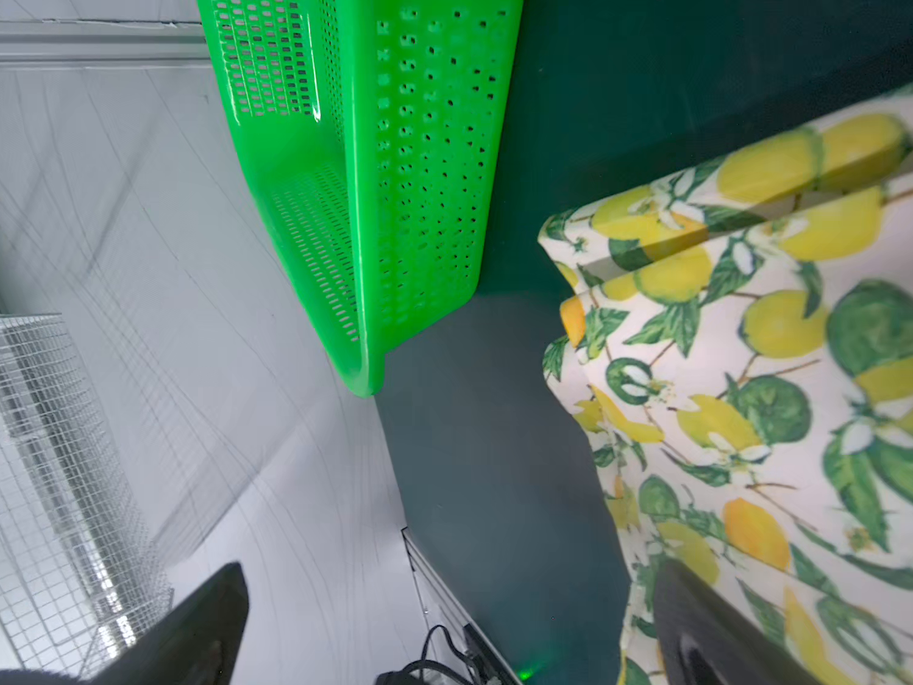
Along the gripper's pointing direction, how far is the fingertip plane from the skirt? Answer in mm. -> Looks like 36 mm.
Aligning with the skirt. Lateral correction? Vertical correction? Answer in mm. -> Translate 102 mm right and 21 mm up.
